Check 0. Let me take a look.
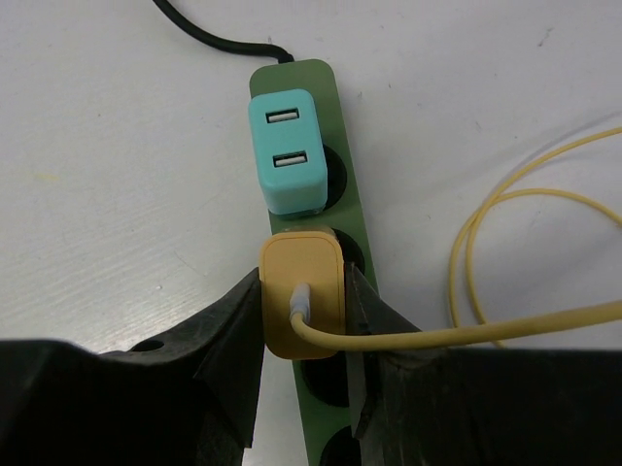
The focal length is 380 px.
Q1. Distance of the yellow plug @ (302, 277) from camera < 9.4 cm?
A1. no

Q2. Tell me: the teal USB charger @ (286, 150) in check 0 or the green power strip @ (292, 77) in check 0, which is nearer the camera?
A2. the teal USB charger

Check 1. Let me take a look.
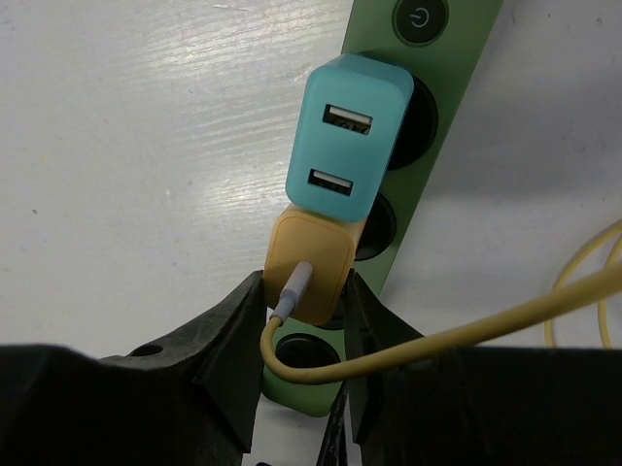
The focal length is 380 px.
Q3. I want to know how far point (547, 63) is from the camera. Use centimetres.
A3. 13.4 cm

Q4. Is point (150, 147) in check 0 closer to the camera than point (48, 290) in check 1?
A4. yes

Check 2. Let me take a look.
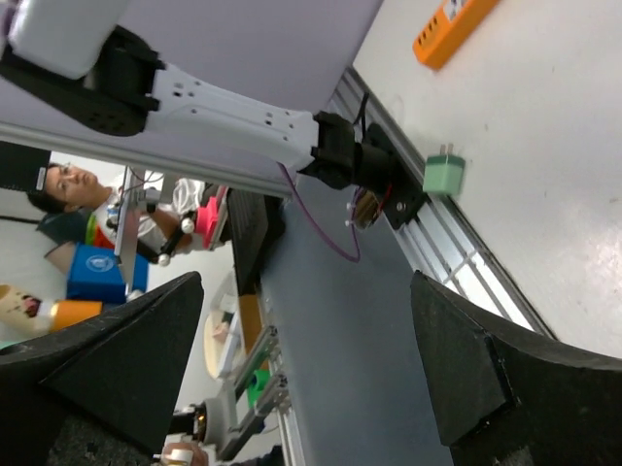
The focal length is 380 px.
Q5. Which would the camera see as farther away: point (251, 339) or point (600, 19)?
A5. point (251, 339)

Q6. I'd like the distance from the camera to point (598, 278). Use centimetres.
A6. 30.9 cm

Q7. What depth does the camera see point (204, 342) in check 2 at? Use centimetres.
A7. 153.1 cm

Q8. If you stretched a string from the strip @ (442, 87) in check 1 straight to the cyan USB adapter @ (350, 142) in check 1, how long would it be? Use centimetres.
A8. 4.4 cm

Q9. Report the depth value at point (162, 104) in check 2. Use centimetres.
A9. 38.0 cm

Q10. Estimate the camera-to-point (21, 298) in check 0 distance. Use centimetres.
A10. 19.4 cm

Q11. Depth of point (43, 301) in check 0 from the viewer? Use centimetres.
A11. 19.4 cm

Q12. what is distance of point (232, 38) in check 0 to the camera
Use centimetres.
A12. 23.0 cm

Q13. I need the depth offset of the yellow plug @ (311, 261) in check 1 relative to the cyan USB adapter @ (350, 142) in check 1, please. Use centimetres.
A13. 2.1 cm

